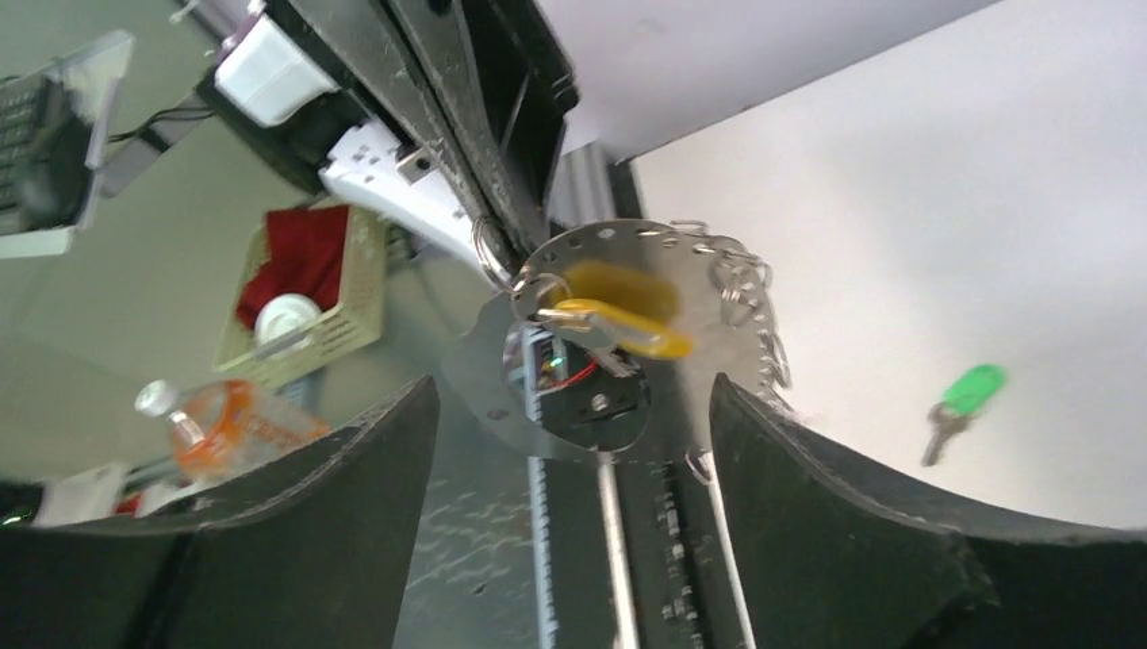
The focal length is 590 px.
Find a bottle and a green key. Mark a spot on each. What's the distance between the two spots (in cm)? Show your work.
Bottle: at (237, 426), depth: about 58.2 cm
Green key: at (981, 381), depth: about 43.5 cm
Difference across the image: about 64.8 cm
Depth difference = 58.2 - 43.5 = 14.7 cm
Distance = sqrt(difference across the image^2 + depth difference^2) = sqrt(64.8^2 + 14.7^2) = 66.4 cm
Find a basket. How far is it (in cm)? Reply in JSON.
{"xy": [344, 330], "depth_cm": 73.4}
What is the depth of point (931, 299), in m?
0.489
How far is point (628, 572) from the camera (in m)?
0.474
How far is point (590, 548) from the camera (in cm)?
49.7
